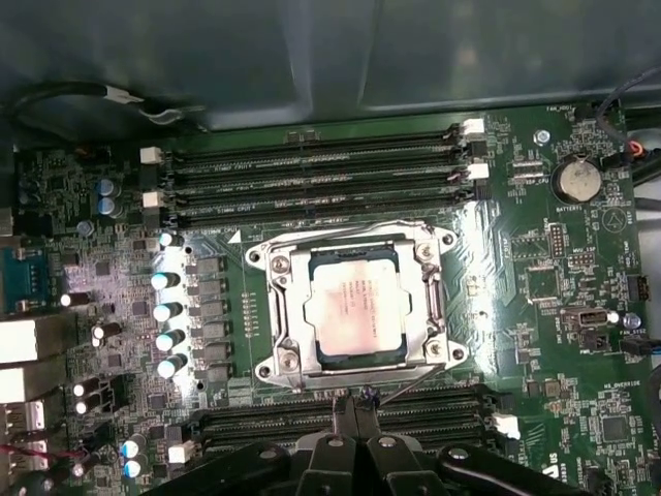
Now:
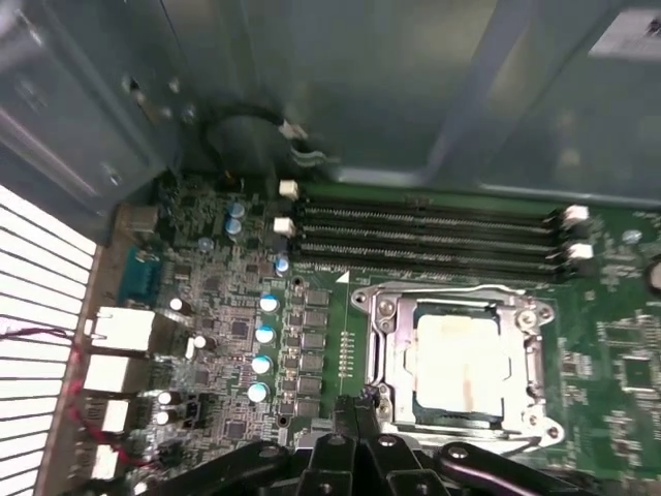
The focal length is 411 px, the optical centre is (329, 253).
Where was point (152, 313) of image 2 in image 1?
[33, 321]
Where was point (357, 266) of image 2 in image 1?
[248, 222]
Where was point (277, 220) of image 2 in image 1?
[145, 196]
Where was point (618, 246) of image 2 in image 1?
[526, 151]
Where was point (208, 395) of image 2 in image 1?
[125, 375]
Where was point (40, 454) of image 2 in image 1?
out of view
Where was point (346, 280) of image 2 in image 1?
[238, 240]
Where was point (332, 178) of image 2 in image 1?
[205, 127]
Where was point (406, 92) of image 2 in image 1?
[220, 39]
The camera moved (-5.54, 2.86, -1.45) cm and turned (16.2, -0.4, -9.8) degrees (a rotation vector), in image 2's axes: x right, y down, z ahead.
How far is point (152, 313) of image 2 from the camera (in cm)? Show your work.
Match in image 1: (33, 321)
Lens distortion: small
Corrected for the turn = (33, 321) rotated by (-16.2, 0.4, 9.8) degrees = (-2, 391)
Parallax in x = -2 - 152 = -154 px
Pixels from centre = -2 - 329 = -331 px
Depth = (focal length * move right - pixels from centre * move ahead) / parallax = (411 * (-5.54) - (-331) * (-1.45)) / (-154) = (-2276.94 - 479.95) / (-154) = -2756.89 / (-154) = 17.9 cm
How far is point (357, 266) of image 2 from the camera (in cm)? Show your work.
Match in image 1: (248, 222)
Lens distortion: small
Corrected for the turn = (248, 222) rotated by (-16.2, 0.4, 9.8) degrees = (246, 325)
Parallax in x = 246 - 357 = -111 px
Pixels from centre = 246 - 329 = -83 px
Depth = (focal length * move right - pixels from centre * move ahead) / parallax = (411 * (-5.54) - (-83) * (-1.45)) / (-111) = (-2276.94 - 120.35) / (-111) = -2397.29 / (-111) = 21.6 cm
